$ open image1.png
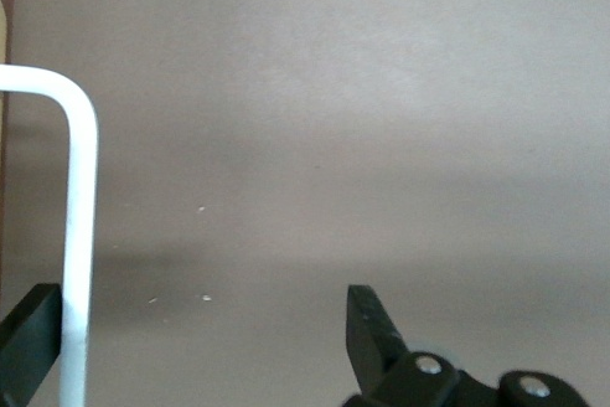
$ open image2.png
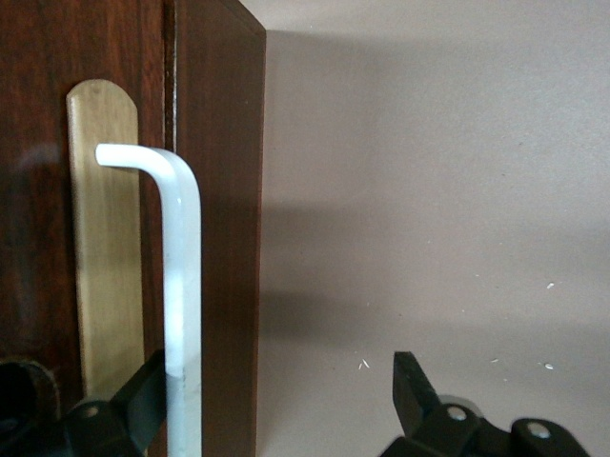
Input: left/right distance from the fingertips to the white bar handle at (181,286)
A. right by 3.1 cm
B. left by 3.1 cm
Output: B
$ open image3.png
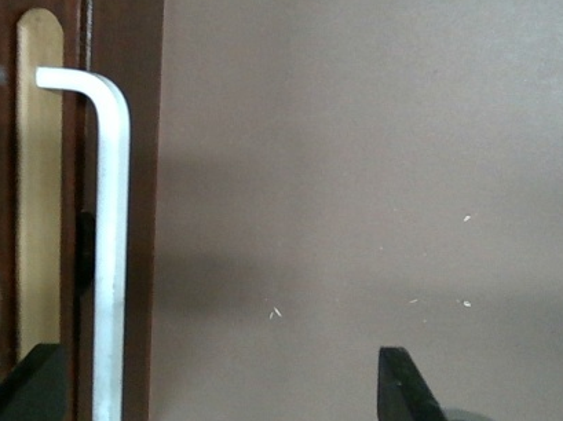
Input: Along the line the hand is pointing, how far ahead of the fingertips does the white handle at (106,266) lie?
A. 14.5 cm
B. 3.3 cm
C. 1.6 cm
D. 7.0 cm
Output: B
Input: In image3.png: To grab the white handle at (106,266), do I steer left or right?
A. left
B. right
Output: A
